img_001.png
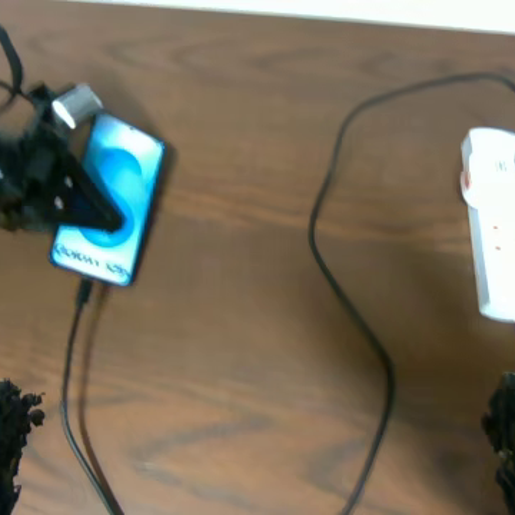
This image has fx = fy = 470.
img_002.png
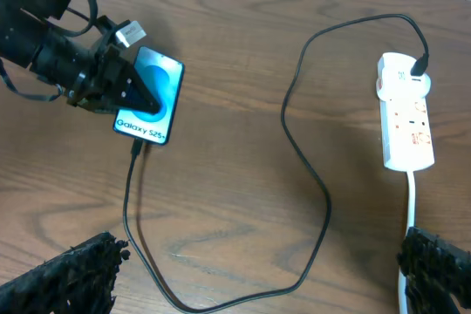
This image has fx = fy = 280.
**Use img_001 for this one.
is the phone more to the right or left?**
left

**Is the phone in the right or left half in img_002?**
left

